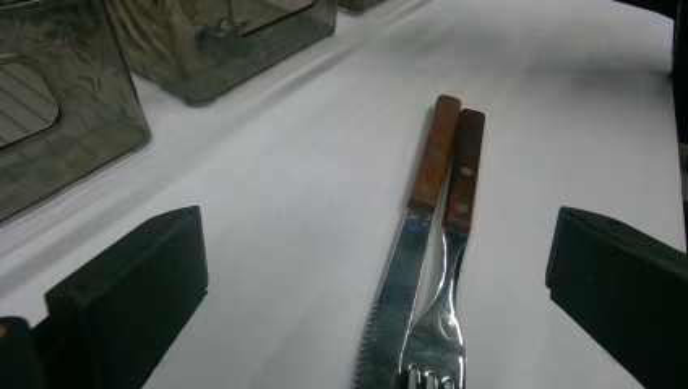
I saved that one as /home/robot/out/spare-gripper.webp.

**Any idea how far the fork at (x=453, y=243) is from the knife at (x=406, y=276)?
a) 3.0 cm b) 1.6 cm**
a

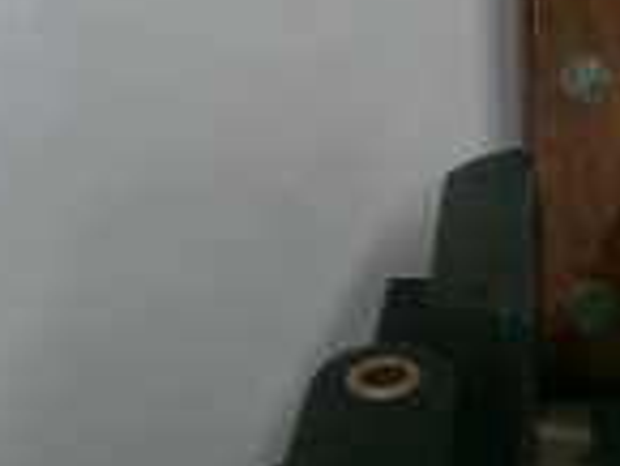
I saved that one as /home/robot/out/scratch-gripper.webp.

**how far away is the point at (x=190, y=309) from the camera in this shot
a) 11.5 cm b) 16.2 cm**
a

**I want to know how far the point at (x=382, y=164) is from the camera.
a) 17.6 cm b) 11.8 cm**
b

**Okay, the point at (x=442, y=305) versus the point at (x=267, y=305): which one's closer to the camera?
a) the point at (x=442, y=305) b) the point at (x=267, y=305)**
a

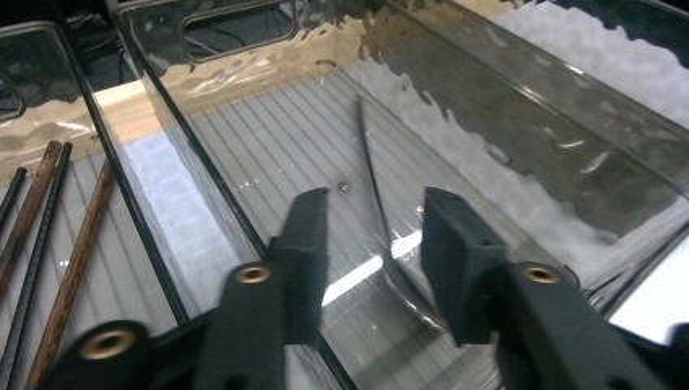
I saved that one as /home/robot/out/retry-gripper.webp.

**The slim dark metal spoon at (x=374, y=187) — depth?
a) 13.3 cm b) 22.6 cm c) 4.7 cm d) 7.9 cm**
b

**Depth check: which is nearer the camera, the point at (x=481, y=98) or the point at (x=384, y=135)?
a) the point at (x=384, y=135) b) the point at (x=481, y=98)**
b

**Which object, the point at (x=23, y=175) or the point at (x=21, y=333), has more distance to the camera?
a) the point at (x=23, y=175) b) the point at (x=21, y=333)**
a

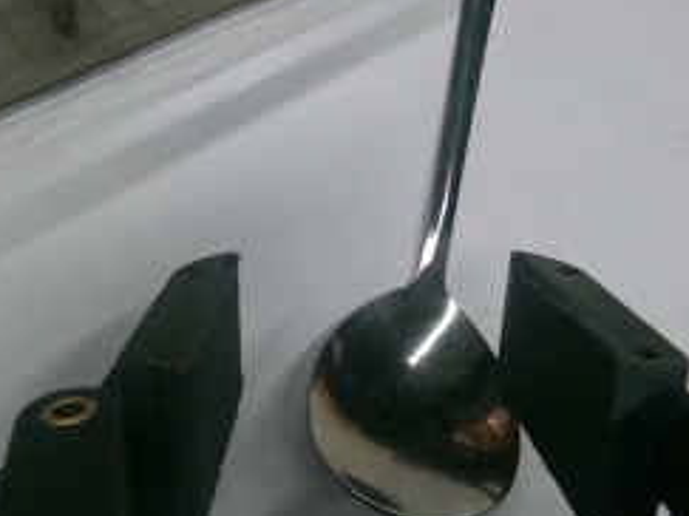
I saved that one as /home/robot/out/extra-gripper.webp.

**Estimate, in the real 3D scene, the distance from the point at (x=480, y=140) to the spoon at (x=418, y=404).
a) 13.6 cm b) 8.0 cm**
b

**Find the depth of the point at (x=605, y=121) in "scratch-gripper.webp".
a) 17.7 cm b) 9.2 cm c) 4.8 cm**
b

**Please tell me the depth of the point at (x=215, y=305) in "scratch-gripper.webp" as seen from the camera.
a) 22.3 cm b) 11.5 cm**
b

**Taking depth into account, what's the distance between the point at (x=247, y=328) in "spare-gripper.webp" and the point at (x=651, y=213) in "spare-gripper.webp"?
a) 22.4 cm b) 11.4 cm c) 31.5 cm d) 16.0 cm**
a

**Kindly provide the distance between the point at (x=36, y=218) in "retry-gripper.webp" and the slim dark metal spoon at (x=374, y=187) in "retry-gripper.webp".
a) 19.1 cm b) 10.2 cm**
a

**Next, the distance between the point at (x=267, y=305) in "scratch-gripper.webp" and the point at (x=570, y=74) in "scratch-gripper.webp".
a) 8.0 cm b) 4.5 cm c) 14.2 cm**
b

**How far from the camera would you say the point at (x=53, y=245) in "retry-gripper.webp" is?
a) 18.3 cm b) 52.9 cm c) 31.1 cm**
a

